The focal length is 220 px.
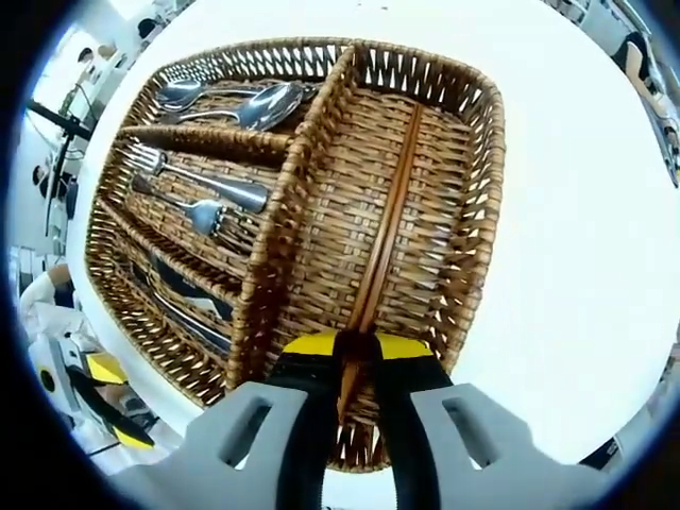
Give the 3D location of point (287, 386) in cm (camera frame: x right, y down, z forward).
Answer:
(-2.2, 5.0, 6.2)

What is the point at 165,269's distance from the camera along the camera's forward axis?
0.140 meters

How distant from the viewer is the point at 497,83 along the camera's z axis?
14.5 centimetres

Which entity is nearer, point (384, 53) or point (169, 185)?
point (384, 53)

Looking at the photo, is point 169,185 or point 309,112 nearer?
point 309,112

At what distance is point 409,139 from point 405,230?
0.061m

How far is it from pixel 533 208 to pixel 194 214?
0.258m

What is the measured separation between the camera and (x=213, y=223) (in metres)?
0.135

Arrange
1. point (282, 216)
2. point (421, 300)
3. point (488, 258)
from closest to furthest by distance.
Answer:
1. point (488, 258)
2. point (282, 216)
3. point (421, 300)

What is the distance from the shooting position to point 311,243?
134 mm

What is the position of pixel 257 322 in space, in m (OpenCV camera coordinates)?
(-0.051, 0.045, 0.107)

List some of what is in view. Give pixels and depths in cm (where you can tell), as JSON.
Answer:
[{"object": "thin brown wooden stick", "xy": [385, 213], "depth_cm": 13.2}, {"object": "brown wicker cutlery basket", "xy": [479, 213], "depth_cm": 9.5}, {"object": "white table", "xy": [578, 276]}]

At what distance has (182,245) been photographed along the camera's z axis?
14.3cm

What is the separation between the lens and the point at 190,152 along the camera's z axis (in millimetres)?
151

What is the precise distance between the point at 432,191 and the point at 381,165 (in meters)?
0.036

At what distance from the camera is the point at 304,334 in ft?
0.427

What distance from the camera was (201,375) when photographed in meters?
0.114

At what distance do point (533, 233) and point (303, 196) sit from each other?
16.5 cm
